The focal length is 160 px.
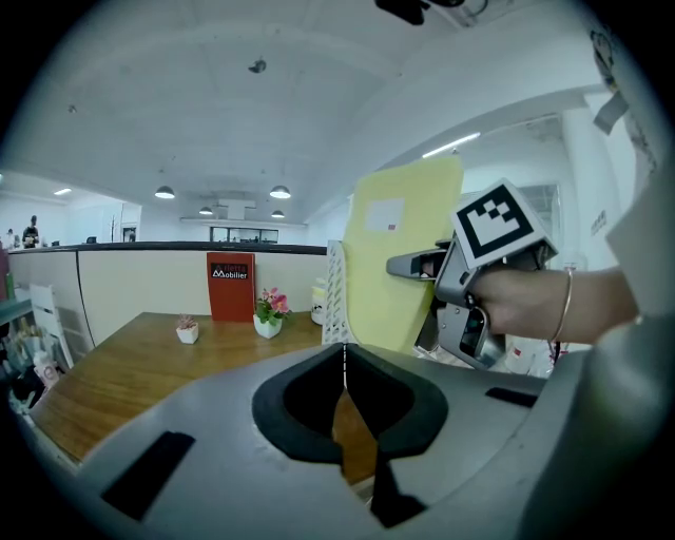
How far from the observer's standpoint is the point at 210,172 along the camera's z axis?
3381 millimetres

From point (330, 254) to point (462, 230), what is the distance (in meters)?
0.298

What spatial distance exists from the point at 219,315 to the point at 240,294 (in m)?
0.125

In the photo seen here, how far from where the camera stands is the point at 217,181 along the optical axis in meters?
3.888

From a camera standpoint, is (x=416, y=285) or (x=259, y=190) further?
(x=259, y=190)

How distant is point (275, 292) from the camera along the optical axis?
457mm

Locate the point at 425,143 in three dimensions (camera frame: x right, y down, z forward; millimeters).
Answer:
(888, -1292, 1298)

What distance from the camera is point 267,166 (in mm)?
3558

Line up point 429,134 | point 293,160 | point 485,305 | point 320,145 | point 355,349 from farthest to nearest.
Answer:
point 293,160, point 320,145, point 429,134, point 485,305, point 355,349

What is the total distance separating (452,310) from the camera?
136 millimetres

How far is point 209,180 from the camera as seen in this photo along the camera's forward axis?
12.352 ft

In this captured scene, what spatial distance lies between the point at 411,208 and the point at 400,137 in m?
2.094

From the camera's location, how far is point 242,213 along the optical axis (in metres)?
4.946

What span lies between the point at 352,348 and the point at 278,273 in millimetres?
573

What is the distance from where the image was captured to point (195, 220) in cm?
449.9

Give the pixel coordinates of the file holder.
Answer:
(334, 300)

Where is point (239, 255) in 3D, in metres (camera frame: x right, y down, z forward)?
(-0.338, -0.040, 0.484)

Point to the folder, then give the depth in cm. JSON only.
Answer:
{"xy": [392, 301], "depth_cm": 22.4}

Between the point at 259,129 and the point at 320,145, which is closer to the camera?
the point at 259,129
